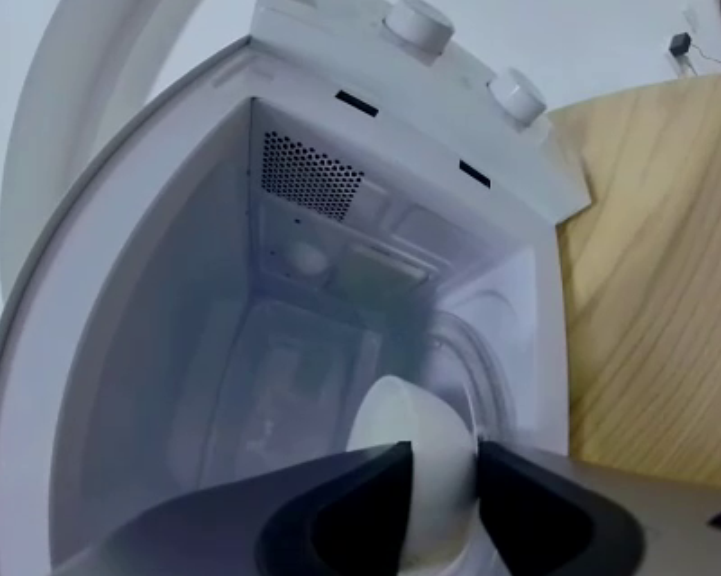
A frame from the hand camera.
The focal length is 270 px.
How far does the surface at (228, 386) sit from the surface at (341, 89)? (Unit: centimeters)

~31.0cm

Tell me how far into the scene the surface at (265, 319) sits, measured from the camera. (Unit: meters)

Roughly 0.339m from the viewpoint.

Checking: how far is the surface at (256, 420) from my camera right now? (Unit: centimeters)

It's roughly 30.6cm from the lens.

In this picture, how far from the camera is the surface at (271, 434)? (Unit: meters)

Somewhere near 0.304m.

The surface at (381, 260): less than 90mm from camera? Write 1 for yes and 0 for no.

0

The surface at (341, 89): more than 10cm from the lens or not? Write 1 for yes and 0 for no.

1

